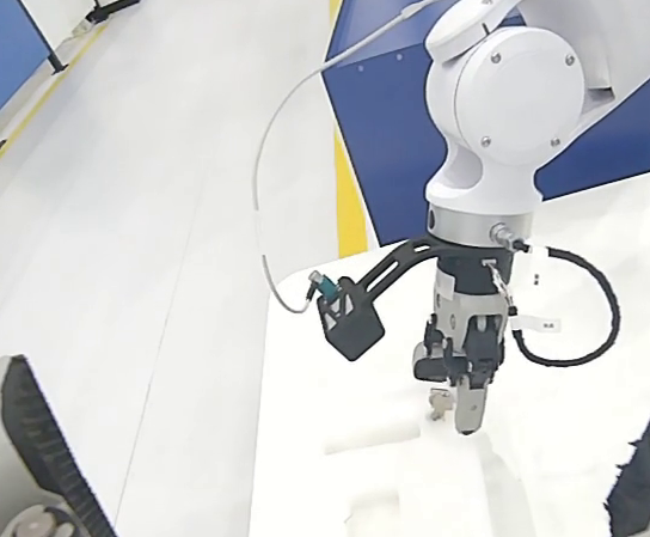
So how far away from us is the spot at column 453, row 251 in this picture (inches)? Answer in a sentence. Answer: Along the camera's viewing axis, the spot at column 453, row 251 is 15.8 inches out.
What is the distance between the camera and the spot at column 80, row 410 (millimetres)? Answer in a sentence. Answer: The z-distance from the camera to the spot at column 80, row 410 is 1756 millimetres.
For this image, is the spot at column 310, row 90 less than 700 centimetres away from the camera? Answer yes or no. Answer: yes
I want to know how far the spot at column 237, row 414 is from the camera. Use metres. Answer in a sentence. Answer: The spot at column 237, row 414 lies at roughly 1.533 metres from the camera.
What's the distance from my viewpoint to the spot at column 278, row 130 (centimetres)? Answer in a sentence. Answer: The distance between the lens and the spot at column 278, row 130 is 282.9 centimetres.
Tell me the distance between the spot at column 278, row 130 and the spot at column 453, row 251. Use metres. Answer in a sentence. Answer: The segment joining the spot at column 278, row 130 and the spot at column 453, row 251 has a length of 2.521 metres.
